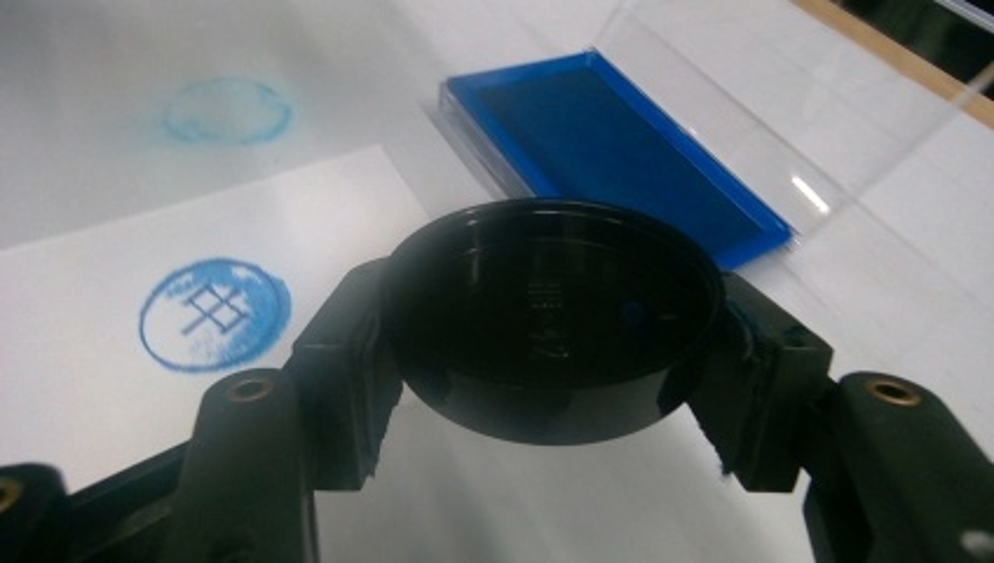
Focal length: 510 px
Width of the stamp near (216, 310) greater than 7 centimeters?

No.

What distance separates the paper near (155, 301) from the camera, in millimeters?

154 millimeters.

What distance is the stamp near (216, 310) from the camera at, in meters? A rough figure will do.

0.16 meters.

